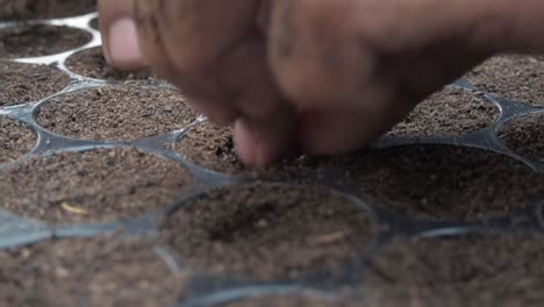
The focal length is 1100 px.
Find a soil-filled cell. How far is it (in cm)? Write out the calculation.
Position in the image: (270, 230)
Edge pixels: (160, 233), (374, 230)
Span in the image = √((374 - 160)² + (233 - 230)²) = 214 px
True span ≈ 5.0 cm
Distance = focal length × true span / span in the image = 1100 × 5.0 / 214 = 25.7 cm
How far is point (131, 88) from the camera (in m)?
0.362
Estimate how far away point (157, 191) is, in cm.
27.8
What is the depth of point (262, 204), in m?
0.270
